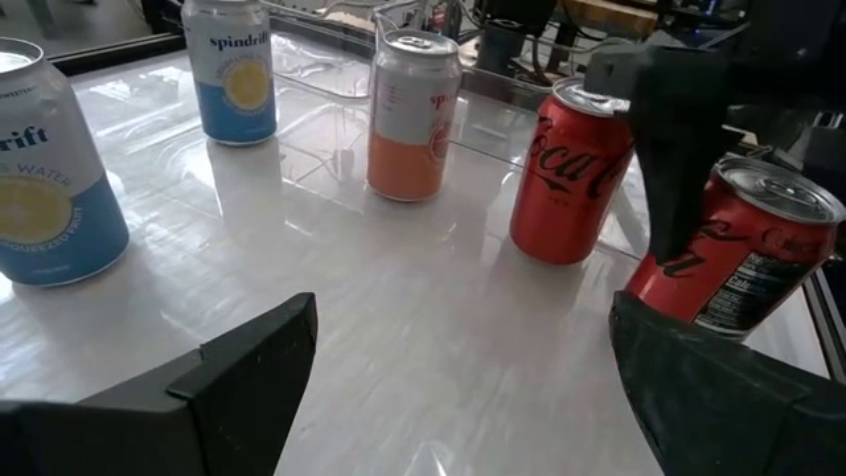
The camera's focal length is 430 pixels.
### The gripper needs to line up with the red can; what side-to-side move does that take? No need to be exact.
Right: 8 centimetres.

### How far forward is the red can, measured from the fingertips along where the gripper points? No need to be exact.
Approximately 17 centimetres.

